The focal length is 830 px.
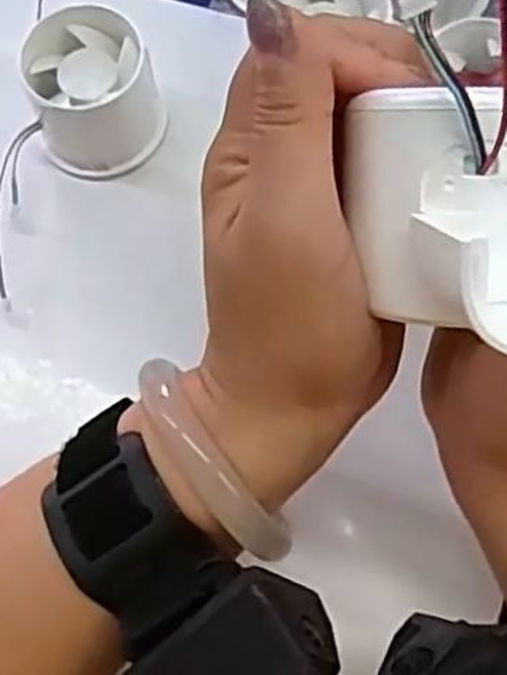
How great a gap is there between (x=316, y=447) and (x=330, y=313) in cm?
4.4

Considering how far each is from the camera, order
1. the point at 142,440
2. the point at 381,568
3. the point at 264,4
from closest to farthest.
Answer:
the point at 264,4, the point at 142,440, the point at 381,568

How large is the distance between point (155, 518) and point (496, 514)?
93mm

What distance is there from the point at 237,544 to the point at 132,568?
30mm

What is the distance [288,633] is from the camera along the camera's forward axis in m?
0.217

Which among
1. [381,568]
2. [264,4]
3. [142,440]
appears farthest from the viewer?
[381,568]

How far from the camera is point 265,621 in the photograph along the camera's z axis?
22.1cm

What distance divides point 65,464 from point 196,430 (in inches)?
1.62

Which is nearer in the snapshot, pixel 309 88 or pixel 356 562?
pixel 309 88

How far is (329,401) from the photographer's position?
0.223 meters

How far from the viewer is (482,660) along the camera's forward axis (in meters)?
0.225

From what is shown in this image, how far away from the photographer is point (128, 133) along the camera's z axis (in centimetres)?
34.6

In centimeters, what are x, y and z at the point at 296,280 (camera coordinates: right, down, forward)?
(1.1, -1.4, 20.6)

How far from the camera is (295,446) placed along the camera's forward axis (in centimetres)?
22.9

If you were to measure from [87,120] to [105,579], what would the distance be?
0.190m

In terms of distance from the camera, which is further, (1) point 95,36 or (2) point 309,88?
(1) point 95,36

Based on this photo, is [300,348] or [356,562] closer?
[300,348]

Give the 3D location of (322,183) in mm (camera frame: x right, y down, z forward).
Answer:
(17, -38, 204)

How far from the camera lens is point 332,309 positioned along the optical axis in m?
0.208

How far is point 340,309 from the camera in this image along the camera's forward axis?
0.209 metres

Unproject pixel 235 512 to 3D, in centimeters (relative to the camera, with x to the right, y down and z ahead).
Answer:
(-0.5, 4.9, 24.0)

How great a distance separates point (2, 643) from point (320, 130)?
171 millimetres

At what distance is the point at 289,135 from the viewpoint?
20.1cm
